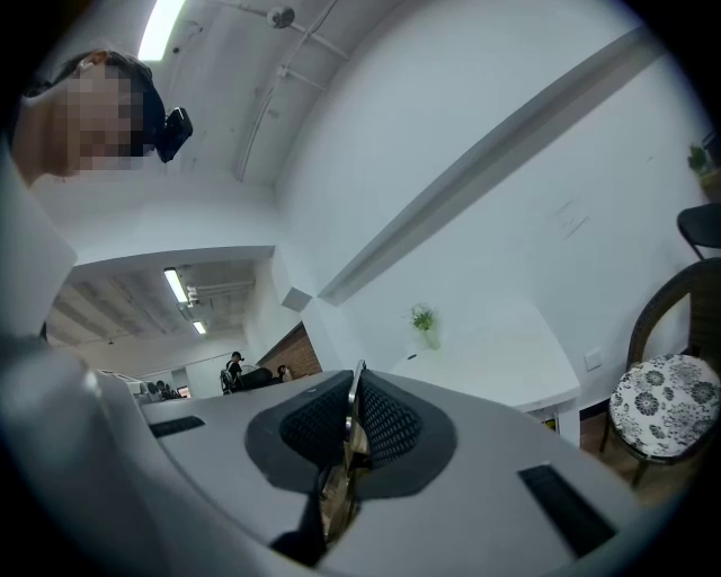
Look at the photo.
The camera is separated from the surface at x=241, y=307 by 4.92 m.
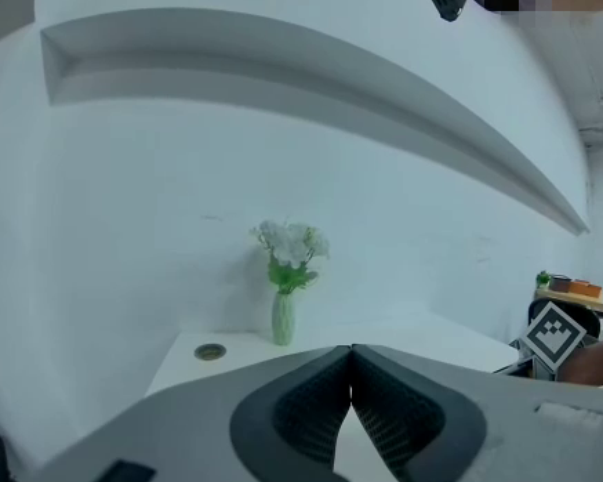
The camera is separated from the surface at x=467, y=185 by 0.68 m.
